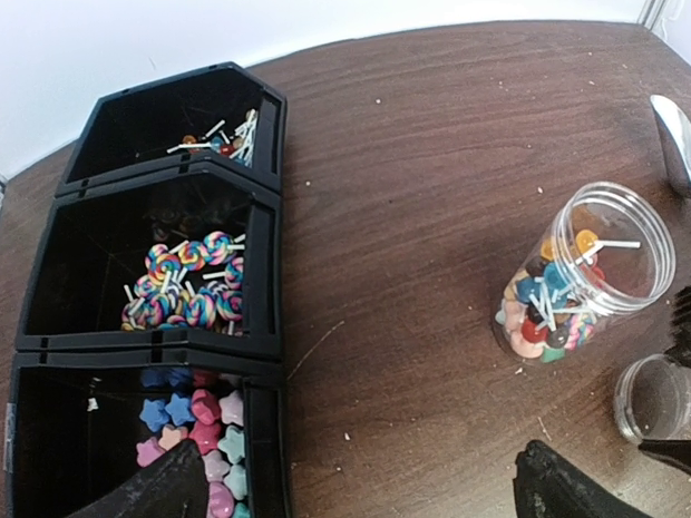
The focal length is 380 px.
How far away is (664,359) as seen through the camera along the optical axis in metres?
0.213

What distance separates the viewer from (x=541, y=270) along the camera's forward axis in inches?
6.85

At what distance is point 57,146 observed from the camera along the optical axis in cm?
40.6

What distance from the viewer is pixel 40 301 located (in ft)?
0.655

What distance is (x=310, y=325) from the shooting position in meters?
0.254

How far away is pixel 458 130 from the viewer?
0.330 metres

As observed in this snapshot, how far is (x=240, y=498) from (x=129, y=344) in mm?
112

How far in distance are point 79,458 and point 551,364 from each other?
0.350m

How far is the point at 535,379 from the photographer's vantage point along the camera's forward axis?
0.728ft

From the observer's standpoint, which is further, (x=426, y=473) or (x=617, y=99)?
(x=617, y=99)

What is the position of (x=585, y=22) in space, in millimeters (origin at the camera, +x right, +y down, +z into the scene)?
(392, -397, 449)

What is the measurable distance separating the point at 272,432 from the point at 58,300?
0.185m

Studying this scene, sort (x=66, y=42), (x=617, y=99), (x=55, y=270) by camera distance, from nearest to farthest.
(x=55, y=270) < (x=66, y=42) < (x=617, y=99)

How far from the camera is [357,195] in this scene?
302 millimetres

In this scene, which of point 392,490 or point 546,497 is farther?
point 392,490

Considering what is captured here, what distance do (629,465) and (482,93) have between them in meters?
0.370

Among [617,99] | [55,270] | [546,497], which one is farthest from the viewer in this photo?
[617,99]

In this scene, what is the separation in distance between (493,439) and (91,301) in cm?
31.9

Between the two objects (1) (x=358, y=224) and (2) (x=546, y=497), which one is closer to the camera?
(2) (x=546, y=497)

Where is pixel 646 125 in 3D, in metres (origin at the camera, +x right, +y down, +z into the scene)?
(0.359, -0.165, 0.330)

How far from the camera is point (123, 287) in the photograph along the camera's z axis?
0.278m

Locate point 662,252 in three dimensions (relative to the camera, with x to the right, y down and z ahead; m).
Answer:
(0.155, -0.005, 0.138)

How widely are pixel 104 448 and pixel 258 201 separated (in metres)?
0.219
